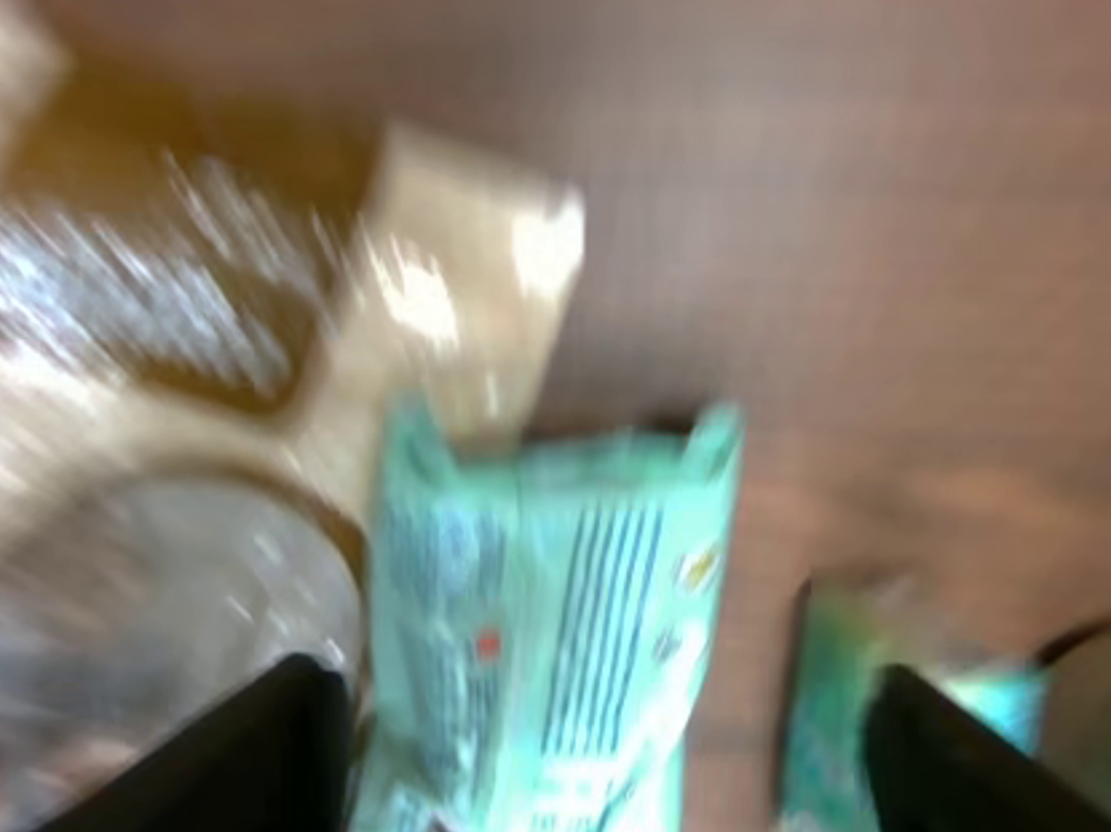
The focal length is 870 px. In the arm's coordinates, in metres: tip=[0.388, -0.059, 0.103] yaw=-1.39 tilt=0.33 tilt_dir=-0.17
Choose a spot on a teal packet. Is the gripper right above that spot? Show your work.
Teal packet: pixel (547, 549)
Going straight down, the gripper lands at: (549, 512)
Error right in the picture: about 0.001 m
Error up in the picture: about -0.008 m
Picture right, in the arm's axes = (cos(yaw), sin(yaw)) = (cos(-1.39), sin(-1.39)) = (0.180, -0.984)
Picture up, in the arm's axes = (-sin(yaw), cos(yaw)) = (0.984, 0.180)
Move = error right * picture right + error up * picture up = 0.001 * (0.180, -0.984) + (-0.008) * (0.984, 0.180) = (-0.008, -0.002) m
Target = tip + move = (0.388, -0.059) + (-0.008, -0.002) = (0.380, -0.061) m
Length of the move = sqrt((-0.008)^2 + (-0.002)^2) = 0.008 m
Lined up (within 0.02 m)? 0.008 < 0.02, so yes
